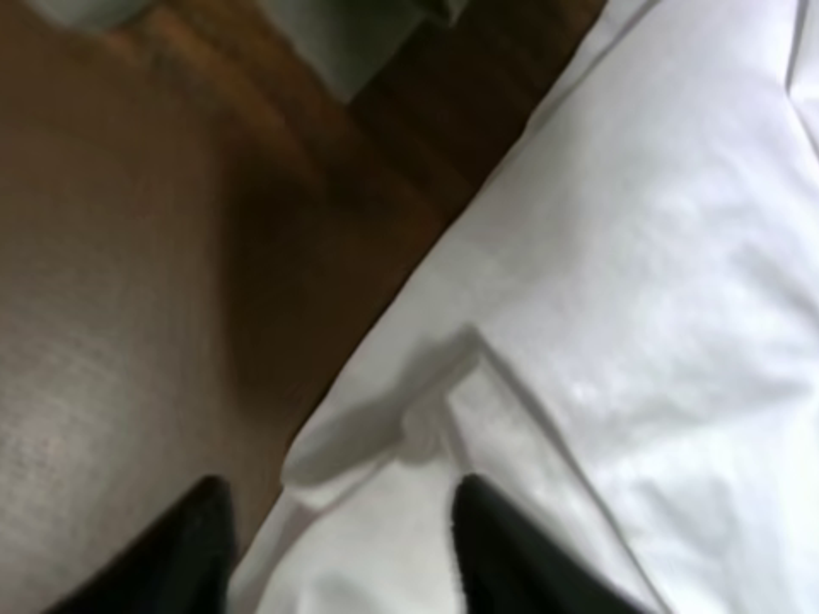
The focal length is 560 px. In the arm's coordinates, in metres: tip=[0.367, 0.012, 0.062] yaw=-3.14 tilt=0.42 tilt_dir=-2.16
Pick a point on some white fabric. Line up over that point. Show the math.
White fabric: pixel (618, 357)
Going straight down, the gripper lands at: (281, 393)
Offset right in the image ≈ 0.115 m
Offset up in the image ≈ 0.008 m
Image right, in the arm's axes = (cos(yaw), sin(yaw)) = (cos(-3.14), sin(-3.14)) = (-1.000, -0.002)
Image up, in the arm's axes = (-sin(yaw), cos(yaw)) = (0.002, -1.000)
Move = offset right · image right + offset up · image up = 0.115 · (-1.000, -0.002) + 0.008 · (0.002, -1.000) = (-0.115, -0.008) m
New position = tip + move = (0.367, 0.012) + (-0.115, -0.008) = (0.252, 0.004) m
Distance to move = √((-0.115)² + (-0.008)²) = 0.115 m
Lined up already (within 0.02 m)? 0.115 ≥ 0.02, so no
